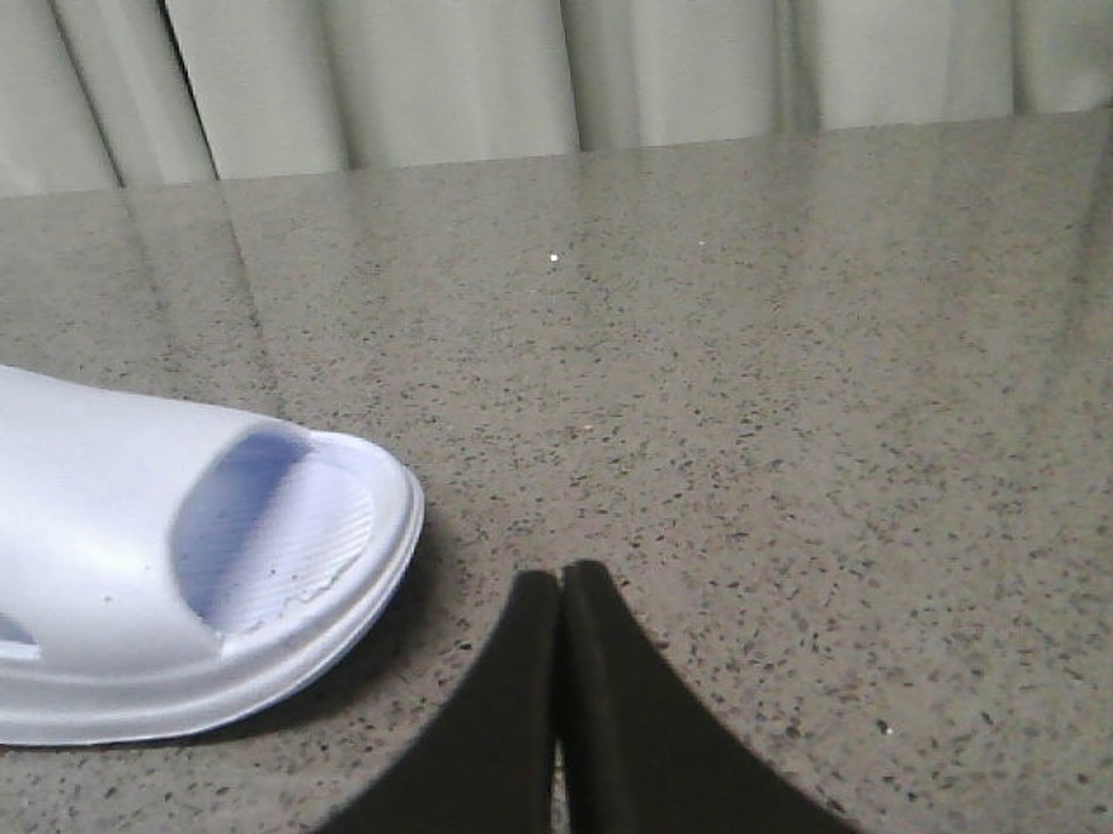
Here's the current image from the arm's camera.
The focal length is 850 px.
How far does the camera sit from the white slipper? 17.6 cm
